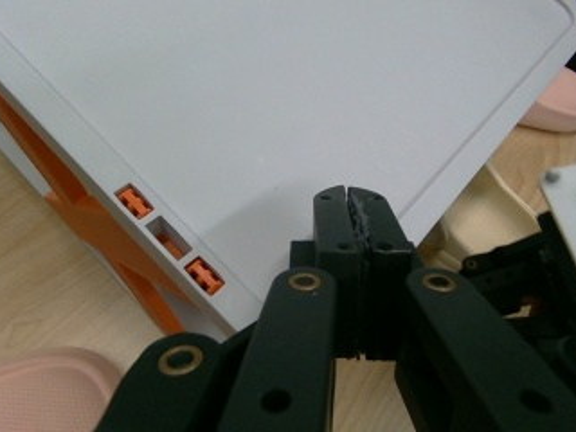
### Where along the depth axis is point <209, 281>, counting from the camera?
A: 10 cm
B: 15 cm
C: 23 cm
A

### Camera-to-point <204, 290> range?
A: 10 cm
B: 15 cm
A

### Which of these two is further from the camera: point <312, 317>, point <341, 364>?
A: point <341, 364>
B: point <312, 317>
A

